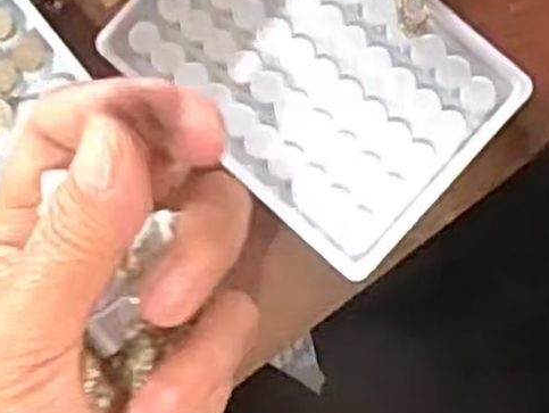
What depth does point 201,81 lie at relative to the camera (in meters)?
0.331

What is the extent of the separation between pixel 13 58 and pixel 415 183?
0.489 ft

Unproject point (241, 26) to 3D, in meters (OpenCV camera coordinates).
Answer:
(-0.012, -0.066, 0.333)

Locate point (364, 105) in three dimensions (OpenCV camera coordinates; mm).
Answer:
(33, -37, 327)

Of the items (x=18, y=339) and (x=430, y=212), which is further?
(x=430, y=212)

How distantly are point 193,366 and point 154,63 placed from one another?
0.462 ft

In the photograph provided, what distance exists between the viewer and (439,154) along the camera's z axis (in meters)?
0.323

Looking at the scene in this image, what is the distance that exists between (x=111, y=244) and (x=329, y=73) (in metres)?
0.142

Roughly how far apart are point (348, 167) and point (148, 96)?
0.126 meters

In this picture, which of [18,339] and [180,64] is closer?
[18,339]

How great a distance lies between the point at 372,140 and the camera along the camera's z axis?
32.6cm

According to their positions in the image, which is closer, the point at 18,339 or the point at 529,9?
the point at 18,339

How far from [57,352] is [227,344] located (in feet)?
0.148

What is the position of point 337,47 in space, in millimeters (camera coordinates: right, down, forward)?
(23, -58, 329)

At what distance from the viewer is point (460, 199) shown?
0.323m

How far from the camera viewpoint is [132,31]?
33.7 cm

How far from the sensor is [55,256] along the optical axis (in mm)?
213

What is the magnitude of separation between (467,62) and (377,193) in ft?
0.187

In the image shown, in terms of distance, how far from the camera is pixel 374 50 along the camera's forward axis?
32.7cm

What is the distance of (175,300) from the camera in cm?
23.0

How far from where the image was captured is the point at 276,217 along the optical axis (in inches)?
12.86
